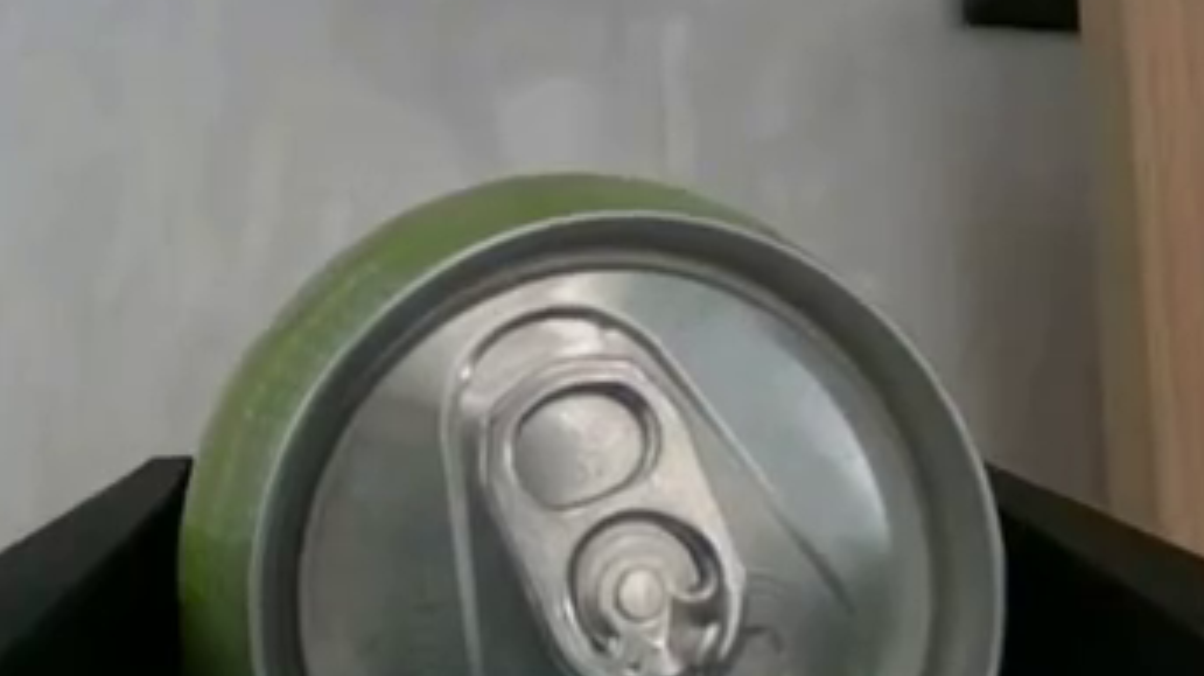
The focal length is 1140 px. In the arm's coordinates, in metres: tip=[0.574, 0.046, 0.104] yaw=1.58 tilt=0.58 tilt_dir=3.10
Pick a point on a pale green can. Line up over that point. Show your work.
Pale green can: at (589, 572)
Spot straight below the gripper: (574, 540)
Gap right in the image ≈ -0.002 m
Gap up in the image ≈ -0.004 m
Image right, in the arm's axes = (cos(yaw), sin(yaw)) = (cos(1.58), sin(1.58)) = (-0.009, 1.000)
Image up, in the arm's axes = (-sin(yaw), cos(yaw)) = (-1.000, -0.009)
Move = gap right · image right + gap up · image up = -0.002 · (-0.009, 1.000) + (-0.004) · (-1.000, -0.009) = (0.004, -0.002) m
Goal = tip + move = (0.574, 0.046) + (0.004, -0.002) = (0.578, 0.044) m
Distance to move = √(0.004² + (-0.002)²) = 0.004 m
Lined up before moving (within 0.02 m)? 0.004 < 0.02, so yes
